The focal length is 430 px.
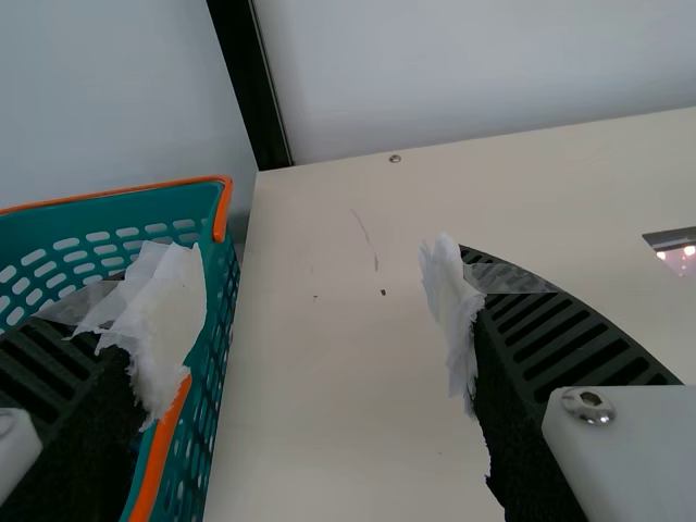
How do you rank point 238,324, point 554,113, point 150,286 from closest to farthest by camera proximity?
1. point 150,286
2. point 238,324
3. point 554,113

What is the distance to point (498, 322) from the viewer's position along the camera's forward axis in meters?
0.092

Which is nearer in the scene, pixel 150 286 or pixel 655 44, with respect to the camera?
pixel 150 286

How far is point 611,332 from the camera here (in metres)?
0.085

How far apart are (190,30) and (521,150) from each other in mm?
361

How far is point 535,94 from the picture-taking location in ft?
1.583

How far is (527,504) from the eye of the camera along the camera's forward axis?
0.072 metres

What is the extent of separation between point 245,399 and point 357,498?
0.325 feet

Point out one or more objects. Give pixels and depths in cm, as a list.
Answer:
- teal basket (223, 294): 33.6 cm

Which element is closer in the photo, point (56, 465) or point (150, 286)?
point (56, 465)

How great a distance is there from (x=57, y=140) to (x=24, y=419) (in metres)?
0.536

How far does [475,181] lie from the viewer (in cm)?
42.3

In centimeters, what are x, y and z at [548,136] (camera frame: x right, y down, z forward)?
(22.0, -12.9, 46.1)

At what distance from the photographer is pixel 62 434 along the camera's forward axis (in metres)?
0.070

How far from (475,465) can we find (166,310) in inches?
8.45

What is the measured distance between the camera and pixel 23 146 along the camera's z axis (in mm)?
493

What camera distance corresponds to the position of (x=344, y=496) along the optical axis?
24.1 cm

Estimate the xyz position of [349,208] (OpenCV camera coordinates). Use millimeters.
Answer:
(1, -45, 416)
